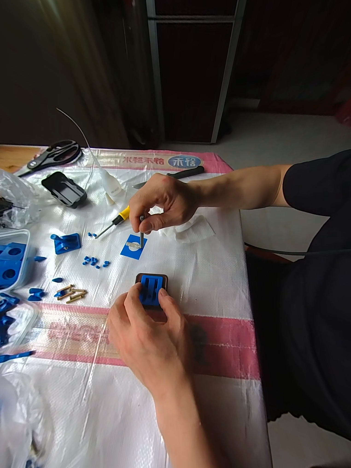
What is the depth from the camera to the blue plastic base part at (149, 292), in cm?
25.5
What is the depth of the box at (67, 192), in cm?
35.9
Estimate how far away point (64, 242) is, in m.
0.282
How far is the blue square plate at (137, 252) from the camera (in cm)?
26.3
